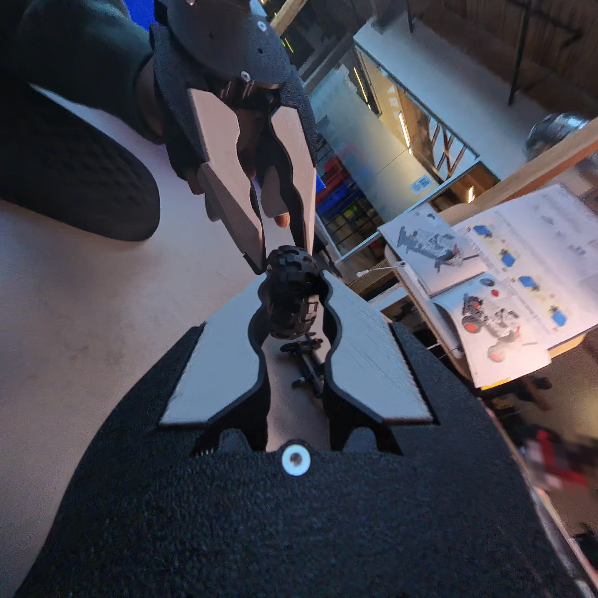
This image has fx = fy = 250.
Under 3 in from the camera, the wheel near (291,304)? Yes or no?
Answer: No.
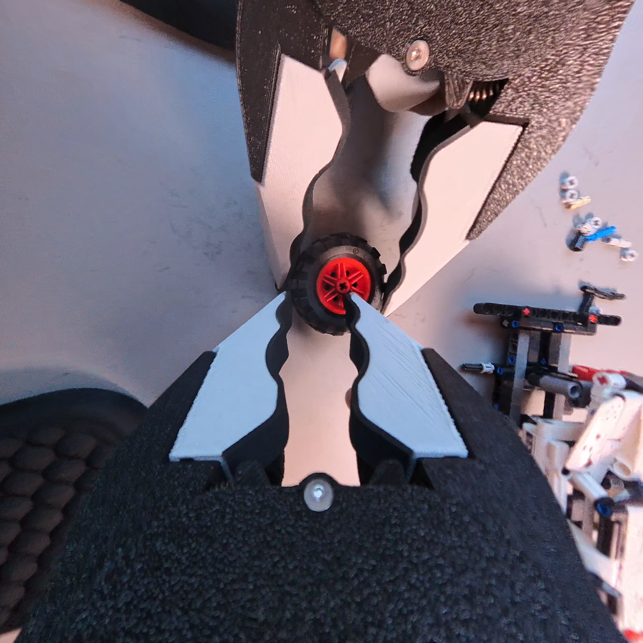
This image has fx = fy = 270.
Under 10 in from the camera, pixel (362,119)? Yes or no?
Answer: Yes.
